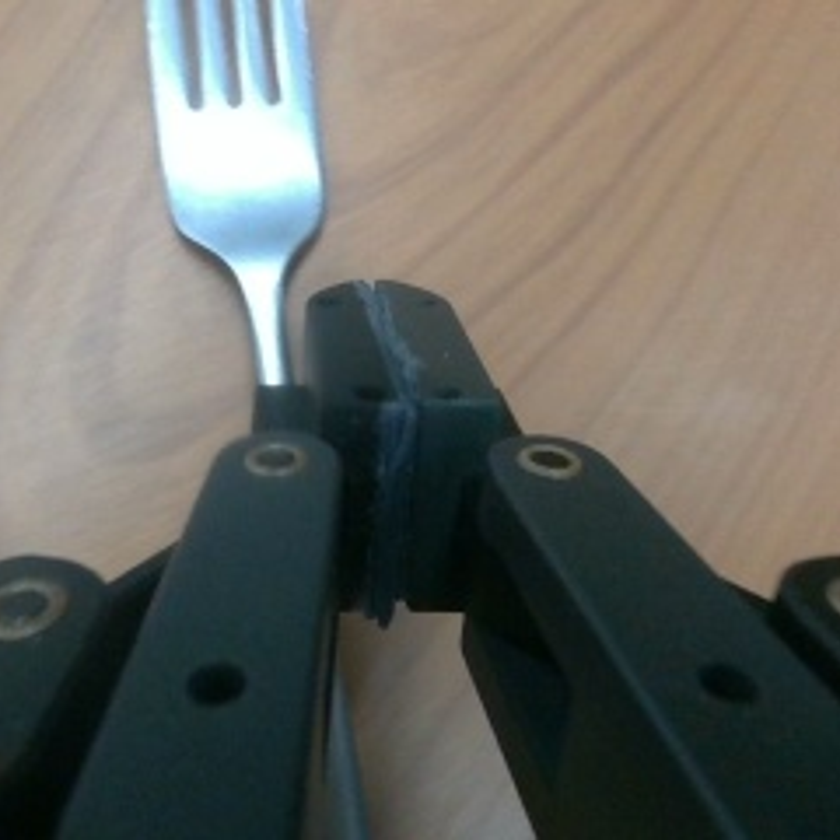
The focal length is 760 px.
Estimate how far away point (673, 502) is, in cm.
11.9
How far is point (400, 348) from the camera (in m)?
0.092
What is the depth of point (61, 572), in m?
0.067
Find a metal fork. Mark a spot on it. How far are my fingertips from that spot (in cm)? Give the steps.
Where the fingertips would meet: pixel (352, 387), depth ≈ 10.8 cm
Metal fork: pixel (229, 43), depth ≈ 11.6 cm
Forward = object depth - fingertip depth = 11.6 - 10.8 = 0.8 cm
Right of the fingertips ≈ -1.8 cm
Down from the fingertips ≈ -5.3 cm
Total distance = √(forward² + right² + down²) = √(0.8² + (-1.8)² + (-5.3)²) = 5.7 cm
